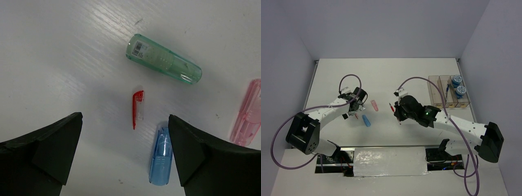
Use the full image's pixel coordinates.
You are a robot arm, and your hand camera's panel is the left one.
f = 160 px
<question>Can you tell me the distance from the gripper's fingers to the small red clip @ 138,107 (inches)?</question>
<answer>1.8</answer>
